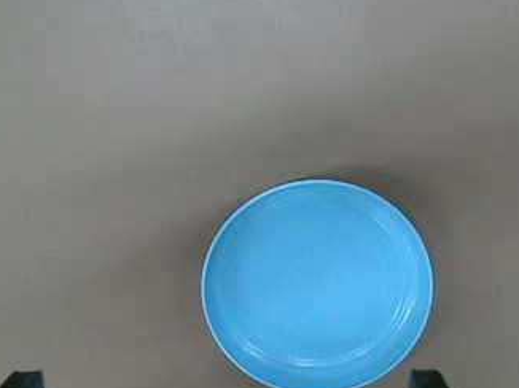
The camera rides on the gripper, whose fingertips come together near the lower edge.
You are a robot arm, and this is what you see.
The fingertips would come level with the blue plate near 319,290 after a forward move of 0.372 meters.
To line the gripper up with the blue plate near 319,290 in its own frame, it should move 0.055 meters right and 0.093 meters down.
